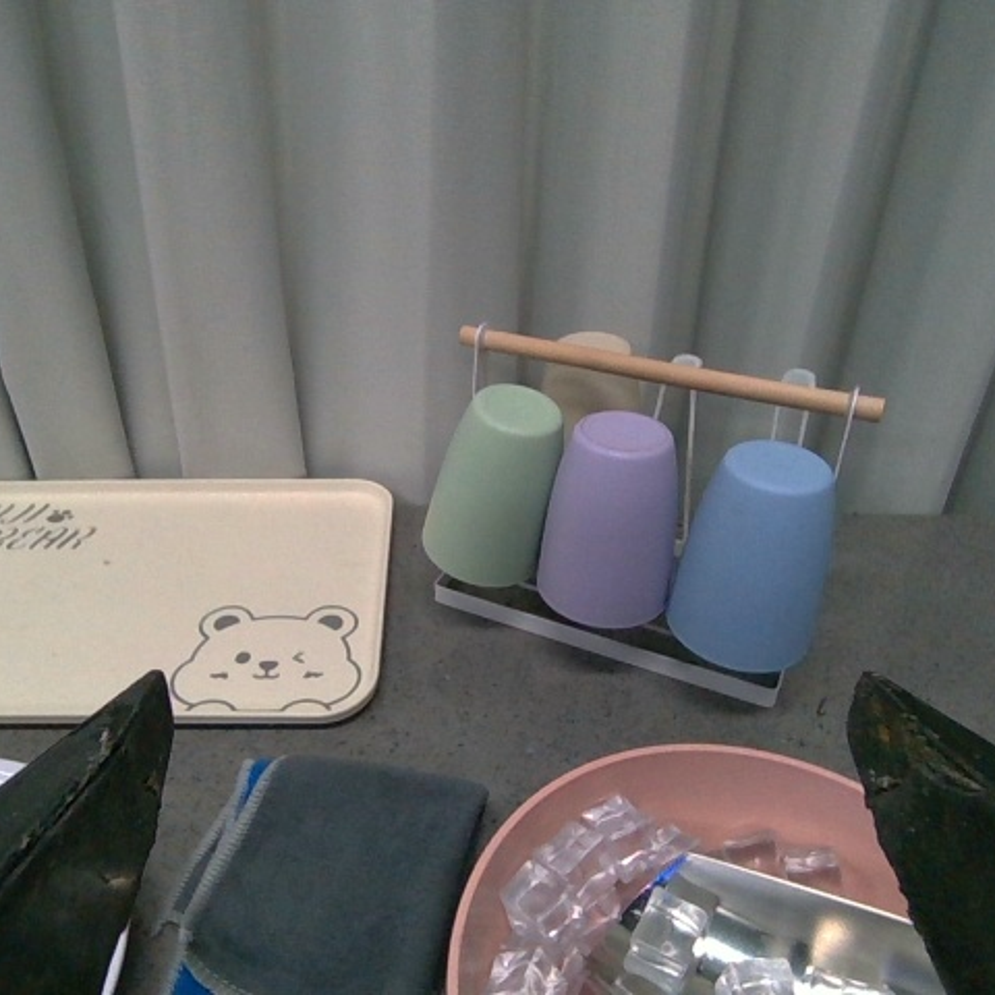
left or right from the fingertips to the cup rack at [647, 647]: Right
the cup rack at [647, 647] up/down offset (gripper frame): Down 26.2 centimeters
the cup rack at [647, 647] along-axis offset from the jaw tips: 32.4 centimeters
